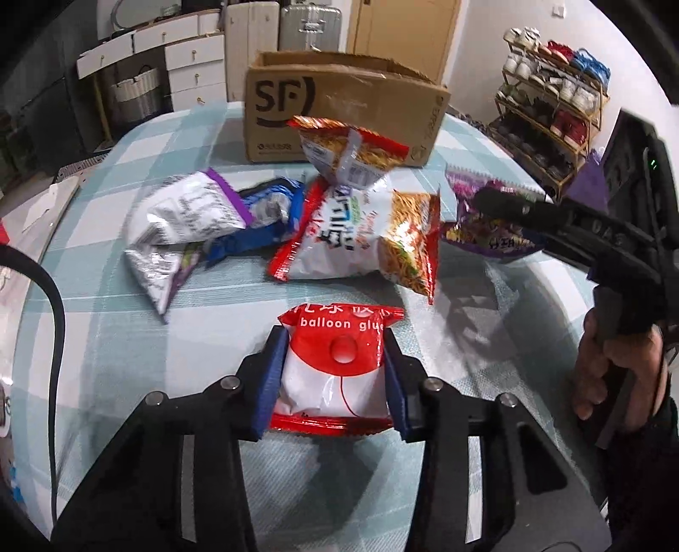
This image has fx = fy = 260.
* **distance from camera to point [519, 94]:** 1.323 metres
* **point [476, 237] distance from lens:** 0.144 metres
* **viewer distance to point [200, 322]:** 0.169 metres
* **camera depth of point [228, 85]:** 1.399 metres
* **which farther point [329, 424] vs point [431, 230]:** Point [431, 230]
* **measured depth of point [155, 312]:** 0.166 metres
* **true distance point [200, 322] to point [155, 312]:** 0.042 metres
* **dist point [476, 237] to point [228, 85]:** 1.961 metres
